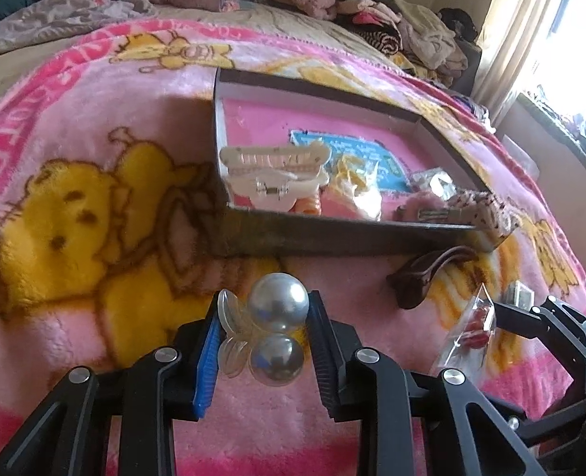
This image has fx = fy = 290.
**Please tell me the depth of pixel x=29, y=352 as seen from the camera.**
9.1 cm

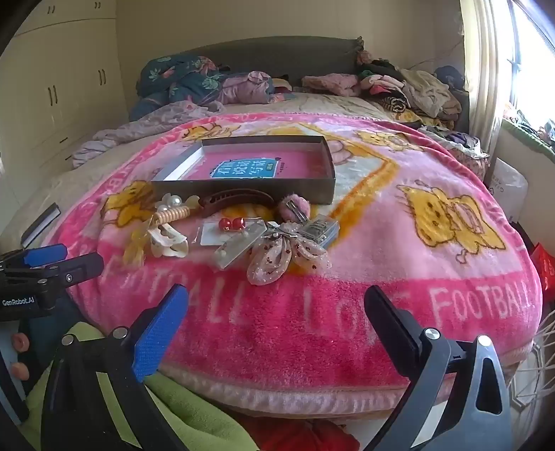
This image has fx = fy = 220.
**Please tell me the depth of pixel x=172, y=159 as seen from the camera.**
50.2 cm

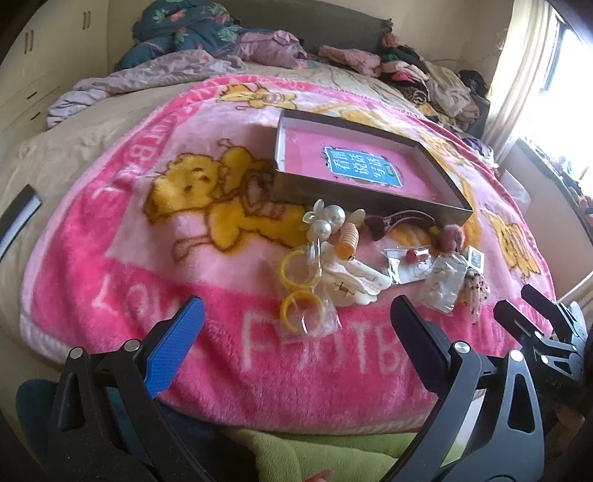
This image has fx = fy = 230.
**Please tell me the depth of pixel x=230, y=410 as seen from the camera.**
14.2 cm

